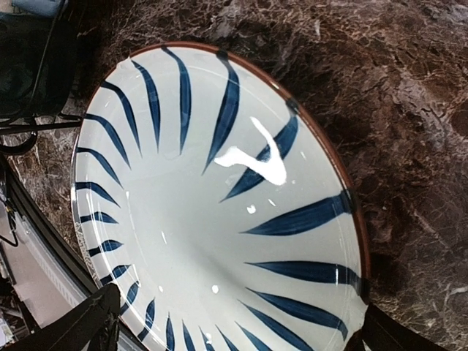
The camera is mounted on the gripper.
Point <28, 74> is 2.5 inches above the table.
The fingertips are 1.8 inches off the table.
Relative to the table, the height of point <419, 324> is 0.0 inches.
